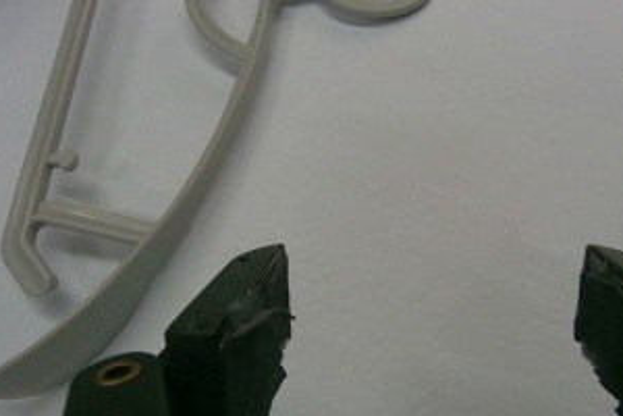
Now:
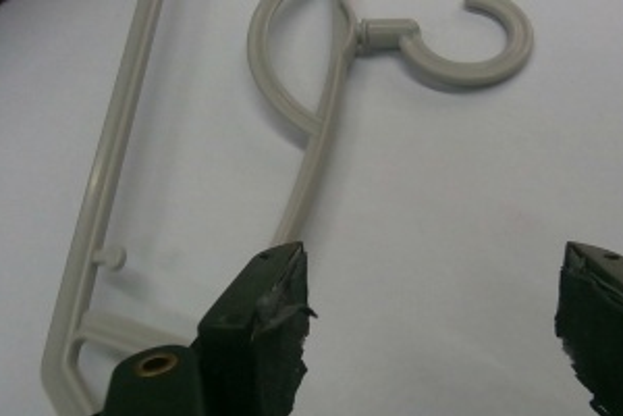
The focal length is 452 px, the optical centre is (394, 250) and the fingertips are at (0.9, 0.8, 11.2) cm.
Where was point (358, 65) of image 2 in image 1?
[285, 11]
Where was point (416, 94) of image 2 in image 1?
[336, 30]
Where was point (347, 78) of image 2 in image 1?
[276, 19]
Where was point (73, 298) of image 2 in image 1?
[29, 194]
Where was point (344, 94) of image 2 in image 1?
[274, 31]
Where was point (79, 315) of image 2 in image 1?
[36, 205]
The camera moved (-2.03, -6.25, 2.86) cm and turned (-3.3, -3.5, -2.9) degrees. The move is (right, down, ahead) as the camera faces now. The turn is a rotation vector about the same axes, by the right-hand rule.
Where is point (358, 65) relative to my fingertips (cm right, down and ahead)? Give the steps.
Match in image 1: (285, 11)
Lens distortion: small
Corrected for the turn = (285, 11) rotated by (3.3, 3.5, 2.9) degrees = (324, -25)
Shift in y = -25 - 65 = -90 px
Pixels from centre = -25 - 250 = -275 px
Depth = (focal length * move down - pixels from centre * move ahead) / shift = (452 * (-6.25) - (-275) * 2.86) / (-90) = (-2825 - (-786.5)) / (-90) = -2038.5 / (-90) = 22.6 cm
Right of the camera = (x - centre x) * depth / focal length = (358 - 394) * 22.6 / 452 = -1.8 cm
Down from the camera = (y - centre y) * depth / focal length = (65 - 250) * 22.6 / 452 = -9.2 cm
From the fingertips = (right, down, depth) - fingertips = (-1.8, -9.2, 22.6) - (0.9, 0.8, 11.2) = (-2.7, -10.0, 11.4) cm
Between the fingers? no
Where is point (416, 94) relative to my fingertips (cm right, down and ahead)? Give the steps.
Match in image 1: (336, 30)
Lens distortion: small
Corrected for the turn = (336, 30) rotated by (3.3, 3.5, 2.9) degrees = (375, -4)
Shift in y = -4 - 94 = -98 px
Pixels from centre = -4 - 250 = -254 px
Depth = (focal length * move down - pixels from centre * move ahead) / shift = (452 * (-6.25) - (-254) * 2.86) / (-98) = (-2825 - (-726.44)) / (-98) = -2098.56 / (-98) = 21.4 cm
Right of the camera = (x - centre x) * depth / focal length = (416 - 394) * 21.4 / 452 = 1.0 cm
Down from the camera = (y - centre y) * depth / focal length = (94 - 250) * 21.4 / 452 = -7.4 cm
From the fingertips = (right, down, depth) - fingertips = (1.0, -7.4, 21.4) - (0.9, 0.8, 11.2) = (0.1, -8.2, 10.2) cm
Between the fingers? no
